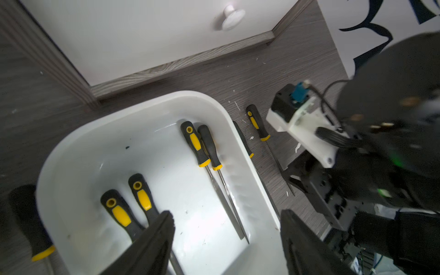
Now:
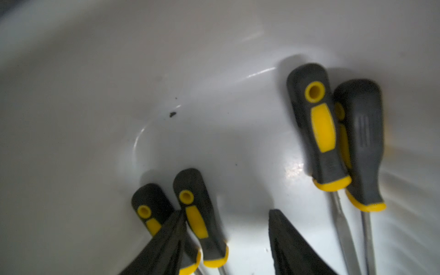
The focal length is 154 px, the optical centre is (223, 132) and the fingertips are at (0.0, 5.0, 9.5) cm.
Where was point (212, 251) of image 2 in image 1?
[153, 214]
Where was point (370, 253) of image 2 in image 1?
[227, 191]
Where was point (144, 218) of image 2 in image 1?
[111, 207]
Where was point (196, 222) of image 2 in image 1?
[143, 199]
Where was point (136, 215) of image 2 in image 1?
[104, 207]
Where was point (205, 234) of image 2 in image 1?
[149, 205]
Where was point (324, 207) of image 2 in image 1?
[206, 176]
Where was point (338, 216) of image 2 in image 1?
[212, 179]
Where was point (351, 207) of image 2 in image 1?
[214, 171]
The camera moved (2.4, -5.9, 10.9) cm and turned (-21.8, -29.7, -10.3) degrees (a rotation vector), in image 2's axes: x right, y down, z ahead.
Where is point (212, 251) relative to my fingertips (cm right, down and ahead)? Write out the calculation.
Same point in image 1: (153, 214)
Lens distortion: small
Corrected for the turn = (153, 214) rotated by (21.8, 29.7, 10.3) degrees = (234, 140)
Disparity in y = 140 - 251 = -111 px
Pixels from centre = 140 - 132 = 8 px
Depth = (focal length * move down - pixels from centre * move ahead) / disparity = (154 * (-5.9) - 8 * 10.9) / (-111) = (-908.6 - 87.2) / (-111) = -995.8 / (-111) = 9.0 cm
Right of the camera ≈ -0.7 cm
Down from the camera ≈ 6.5 cm
Offset = (right, down, depth) - fingertips = (-0.7, 6.5, 9.0) - (0.0, 5.0, 9.5) = (-0.7, 1.5, -0.5) cm
Between the fingers? maybe
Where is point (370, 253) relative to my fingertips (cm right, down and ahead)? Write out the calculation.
Same point in image 1: (227, 191)
Lens distortion: small
Corrected for the turn = (227, 191) rotated by (21.8, 29.7, 10.3) degrees = (306, 140)
Disparity in y = 140 - 253 = -113 px
Pixels from centre = 140 - 132 = 8 px
Depth = (focal length * move down - pixels from centre * move ahead) / disparity = (154 * (-5.9) - 8 * 10.9) / (-113) = (-908.6 - 87.2) / (-113) = -995.8 / (-113) = 8.8 cm
Right of the camera ≈ 8.4 cm
Down from the camera ≈ 6.5 cm
Offset = (right, down, depth) - fingertips = (8.4, 6.5, 8.8) - (0.0, 5.0, 9.5) = (8.4, 1.5, -0.7) cm
Between the fingers? no
